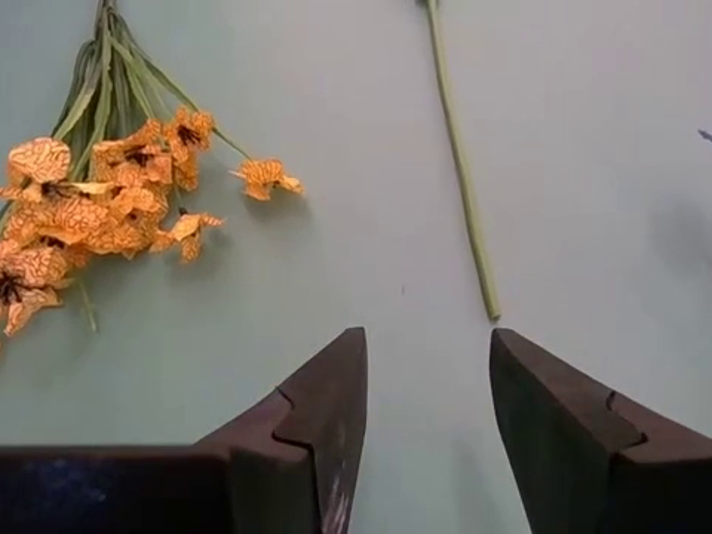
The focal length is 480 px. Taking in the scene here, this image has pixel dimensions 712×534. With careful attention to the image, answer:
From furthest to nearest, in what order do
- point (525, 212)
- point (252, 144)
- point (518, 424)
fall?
point (252, 144)
point (525, 212)
point (518, 424)

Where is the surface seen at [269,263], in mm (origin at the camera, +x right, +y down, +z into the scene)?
(-36, -2, 204)

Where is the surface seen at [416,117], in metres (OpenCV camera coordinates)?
(0.029, -0.071, 0.228)

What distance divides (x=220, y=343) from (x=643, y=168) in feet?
0.609

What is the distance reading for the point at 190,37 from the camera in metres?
0.291

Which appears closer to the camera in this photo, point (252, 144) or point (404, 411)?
point (404, 411)

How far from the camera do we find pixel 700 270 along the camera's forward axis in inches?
6.58

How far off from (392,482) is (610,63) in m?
0.212

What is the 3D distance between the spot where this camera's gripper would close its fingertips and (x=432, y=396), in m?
0.063

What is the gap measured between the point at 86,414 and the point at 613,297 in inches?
7.91

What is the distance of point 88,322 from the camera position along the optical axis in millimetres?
206

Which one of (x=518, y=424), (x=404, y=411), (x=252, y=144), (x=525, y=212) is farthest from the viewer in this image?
(x=252, y=144)

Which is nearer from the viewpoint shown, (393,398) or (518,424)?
(518,424)

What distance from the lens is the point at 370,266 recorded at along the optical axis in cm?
19.4

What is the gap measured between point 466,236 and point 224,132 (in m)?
0.135

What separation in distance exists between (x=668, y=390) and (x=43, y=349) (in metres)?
0.237

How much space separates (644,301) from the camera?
166 millimetres

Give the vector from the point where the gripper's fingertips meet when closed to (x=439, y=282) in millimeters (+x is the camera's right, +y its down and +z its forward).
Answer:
(15, -13, 76)

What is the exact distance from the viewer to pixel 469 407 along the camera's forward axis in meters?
0.161

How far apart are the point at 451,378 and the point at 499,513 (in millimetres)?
44

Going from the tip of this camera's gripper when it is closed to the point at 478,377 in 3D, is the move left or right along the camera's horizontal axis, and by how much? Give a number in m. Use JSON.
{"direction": "right", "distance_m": 0.026}

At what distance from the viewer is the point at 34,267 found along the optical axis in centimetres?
17.3

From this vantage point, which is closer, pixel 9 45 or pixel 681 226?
pixel 681 226

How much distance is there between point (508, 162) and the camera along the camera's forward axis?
0.674 feet

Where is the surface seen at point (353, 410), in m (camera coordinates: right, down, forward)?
(0.000, 0.025, 0.085)

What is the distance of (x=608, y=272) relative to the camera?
173 millimetres

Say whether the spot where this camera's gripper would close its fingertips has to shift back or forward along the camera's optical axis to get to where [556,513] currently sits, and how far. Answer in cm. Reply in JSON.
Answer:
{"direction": "back", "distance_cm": 3.8}
